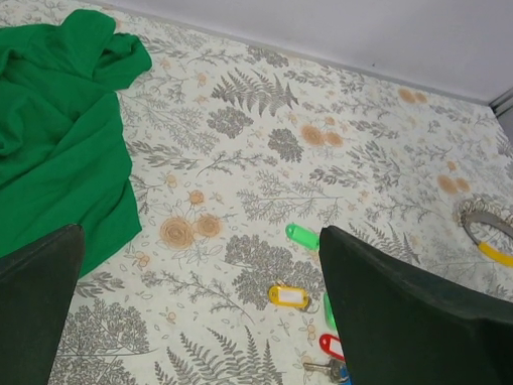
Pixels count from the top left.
Measuring the red tag at x=331, y=344's sideways offset from the gripper along the camera's left-to-right axis, is it negative or positive?
Answer: positive
If you faced the camera, which of your ears, right or left, would be nearer to the green cloth at x=23, y=94?
Answer: right
